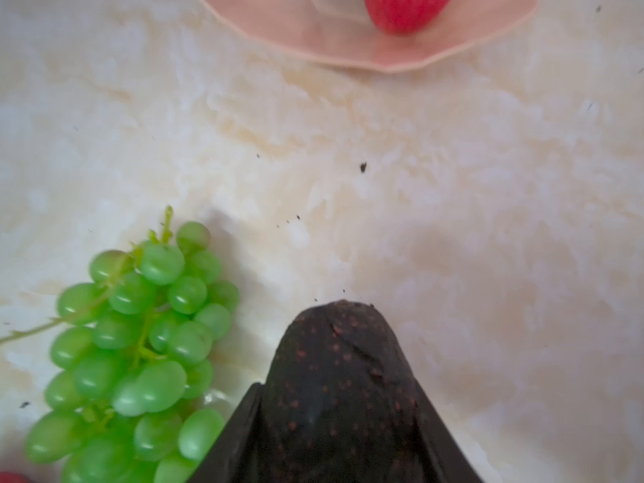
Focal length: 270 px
Prompt: Say whether the point at (626, 345) sits closer to the lens than the held avocado at (339, 355) does. Yes or no?
Response: No

Prompt: Need the farther of the point at (180, 376) and the point at (366, 71) from the camera.
Response: The point at (366, 71)

Prompt: What is the distance between the camera and the point at (599, 359)?
Response: Roughly 16.0 cm

Prompt: In terms of depth, which comes first from the camera: the point at (29, 437) or the point at (601, 409)?
Response: The point at (29, 437)

Prompt: How far off is the point at (347, 442) from whoever took this picture?
Response: Roughly 6.0 cm

